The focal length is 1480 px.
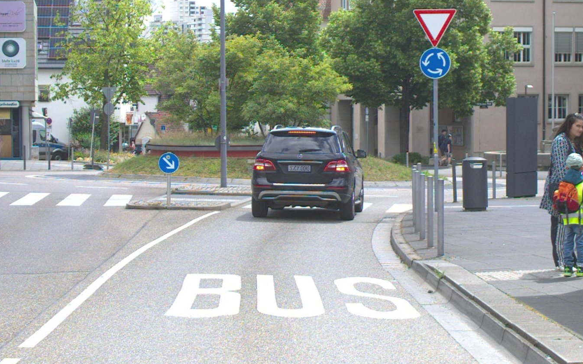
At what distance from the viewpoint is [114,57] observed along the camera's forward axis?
251 feet

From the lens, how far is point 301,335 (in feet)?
38.9

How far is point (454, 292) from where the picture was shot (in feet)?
49.0

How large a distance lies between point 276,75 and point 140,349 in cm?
3899

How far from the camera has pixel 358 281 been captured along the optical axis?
54.0 ft

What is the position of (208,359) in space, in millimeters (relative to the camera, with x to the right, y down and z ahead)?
(-583, 1238, 10411)

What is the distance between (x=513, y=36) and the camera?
7530 cm

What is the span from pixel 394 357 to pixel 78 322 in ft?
9.82

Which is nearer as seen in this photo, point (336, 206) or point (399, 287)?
point (399, 287)

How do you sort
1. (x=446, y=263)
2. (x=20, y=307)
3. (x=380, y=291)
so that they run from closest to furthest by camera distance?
(x=20, y=307), (x=380, y=291), (x=446, y=263)

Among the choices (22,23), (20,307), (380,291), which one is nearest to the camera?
(20,307)

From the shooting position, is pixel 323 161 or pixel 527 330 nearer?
pixel 527 330

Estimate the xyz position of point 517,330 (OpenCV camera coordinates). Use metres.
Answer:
(1.71, 1.11, 11.30)

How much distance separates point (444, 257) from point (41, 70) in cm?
6061

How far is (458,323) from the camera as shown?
12992 millimetres

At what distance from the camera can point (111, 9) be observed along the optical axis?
78.0m

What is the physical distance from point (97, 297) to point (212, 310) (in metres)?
1.41

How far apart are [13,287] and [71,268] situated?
7.05 ft

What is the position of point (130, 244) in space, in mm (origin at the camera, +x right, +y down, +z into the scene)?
(-2313, 895, 21209)

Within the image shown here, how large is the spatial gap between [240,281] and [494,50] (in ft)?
196

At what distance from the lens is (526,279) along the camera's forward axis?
14.8 meters

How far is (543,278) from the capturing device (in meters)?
14.8
